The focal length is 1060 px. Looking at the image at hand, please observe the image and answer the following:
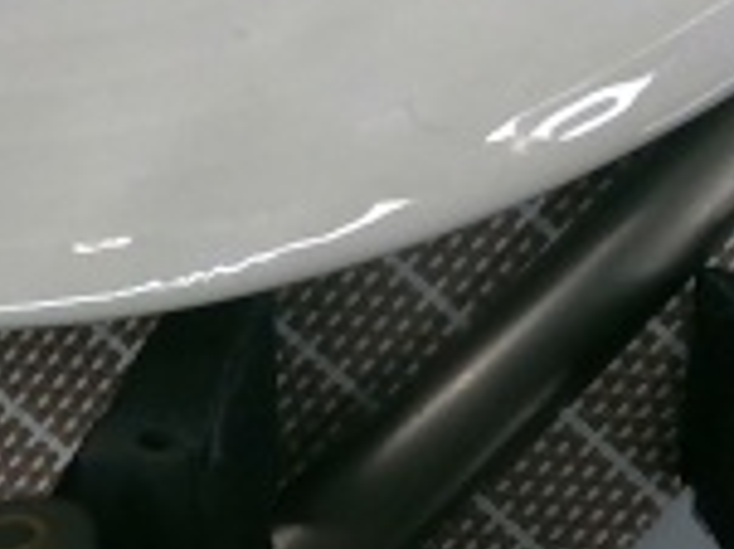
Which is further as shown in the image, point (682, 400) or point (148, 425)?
point (682, 400)

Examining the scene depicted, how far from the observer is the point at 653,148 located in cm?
10.3

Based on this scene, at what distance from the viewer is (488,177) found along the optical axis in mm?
71

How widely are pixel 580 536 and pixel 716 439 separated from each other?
0.089 ft

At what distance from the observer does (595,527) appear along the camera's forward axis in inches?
4.28

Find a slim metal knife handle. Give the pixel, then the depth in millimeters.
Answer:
[537, 337], 105 millimeters

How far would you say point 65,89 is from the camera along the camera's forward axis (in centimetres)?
7.6

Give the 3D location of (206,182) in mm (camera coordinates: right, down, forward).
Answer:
(-11, -6, 74)

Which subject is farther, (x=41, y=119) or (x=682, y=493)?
(x=682, y=493)

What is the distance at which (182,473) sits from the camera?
0.223 ft

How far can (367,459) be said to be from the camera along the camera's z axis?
0.106m

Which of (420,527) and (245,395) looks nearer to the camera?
(245,395)

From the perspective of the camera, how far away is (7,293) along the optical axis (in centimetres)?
7.4

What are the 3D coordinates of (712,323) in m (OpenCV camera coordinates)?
(0.029, 0.004, 0.088)

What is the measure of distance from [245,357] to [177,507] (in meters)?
0.017

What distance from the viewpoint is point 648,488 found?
10.8 cm
